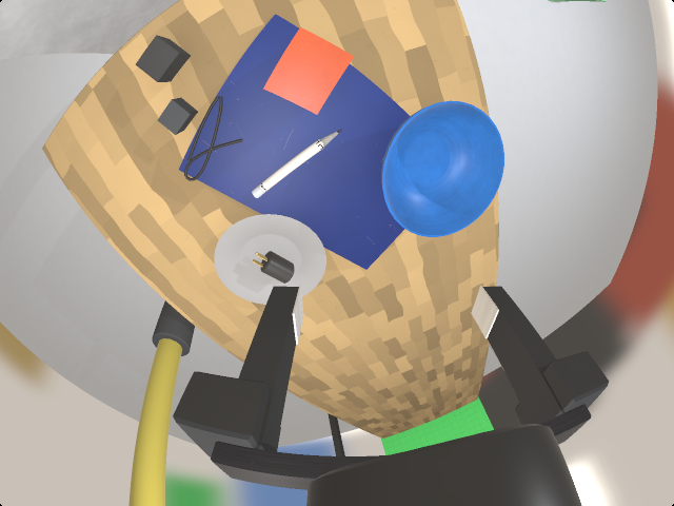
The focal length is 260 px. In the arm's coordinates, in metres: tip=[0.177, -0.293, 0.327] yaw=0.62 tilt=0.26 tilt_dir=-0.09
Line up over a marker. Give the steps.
Marker: pixel (293, 164)
Going straight down, the gripper lands at: (321, 152)
Offset right in the image ≈ -0.037 m
Offset up in the image ≈ -0.010 m
Image right, in the arm's axes = (cos(yaw), sin(yaw)) = (cos(0.62), sin(0.62)) = (0.814, 0.581)
Image up, in the arm's axes = (-sin(yaw), cos(yaw)) = (-0.581, 0.814)
Move = offset right · image right + offset up · image up = -0.037 · (0.814, 0.581) + (-0.010) · (-0.581, 0.814) = (-0.024, -0.030) m
New position = tip + move = (0.177, -0.293) + (-0.024, -0.030) = (0.153, -0.323) m
Length of the move = √((-0.024)² + (-0.030)²) = 0.038 m
Lined up already (within 0.02 m)? 0.038 ≥ 0.02, so no
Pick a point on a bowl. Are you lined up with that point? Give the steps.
Bowl: pixel (442, 169)
Going straight down, the gripper lands at: (321, 152)
Offset right in the image ≈ 0.181 m
Offset up in the image ≈ -0.026 m
Image right, in the arm's axes = (cos(yaw), sin(yaw)) = (cos(0.62), sin(0.62)) = (0.814, 0.581)
Image up, in the arm's axes = (-sin(yaw), cos(yaw)) = (-0.581, 0.814)
Move = offset right · image right + offset up · image up = 0.181 · (0.814, 0.581) + (-0.026) · (-0.581, 0.814) = (0.162, 0.084) m
New position = tip + move = (0.177, -0.293) + (0.162, 0.084) = (0.339, -0.209) m
Length of the move = √(0.162² + 0.084²) = 0.182 m
Lined up (within 0.02 m)? 0.182 ≥ 0.02, so no
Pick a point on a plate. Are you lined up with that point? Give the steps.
Plate: pixel (264, 240)
Going straight down, the gripper lands at: (321, 152)
Offset right in the image ≈ -0.088 m
Offset up in the image ≈ -0.124 m
Image right, in the arm's axes = (cos(yaw), sin(yaw)) = (cos(0.62), sin(0.62)) = (0.814, 0.581)
Image up, in the arm's axes = (-sin(yaw), cos(yaw)) = (-0.581, 0.814)
Move = offset right · image right + offset up · image up = -0.088 · (0.814, 0.581) + (-0.124) · (-0.581, 0.814) = (0.000, -0.152) m
New position = tip + move = (0.177, -0.293) + (0.000, -0.152) = (0.177, -0.445) m
Length of the move = √(0.000² + (-0.152)²) = 0.152 m
Lined up (within 0.02 m)? 0.152 ≥ 0.02, so no
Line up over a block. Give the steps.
Block: pixel (308, 71)
Going straight down, the gripper lands at: (321, 152)
Offset right in the image ≈ -0.021 m
Offset up in the image ≈ 0.100 m
Image right, in the arm's axes = (cos(yaw), sin(yaw)) = (cos(0.62), sin(0.62)) = (0.814, 0.581)
Image up, in the arm's axes = (-sin(yaw), cos(yaw)) = (-0.581, 0.814)
Move = offset right · image right + offset up · image up = -0.021 · (0.814, 0.581) + 0.100 · (-0.581, 0.814) = (-0.075, 0.069) m
New position = tip + move = (0.177, -0.293) + (-0.075, 0.069) = (0.102, -0.224) m
Length of the move = √((-0.075)² + 0.069²) = 0.102 m
Lined up already (within 0.02 m)? 0.102 ≥ 0.02, so no
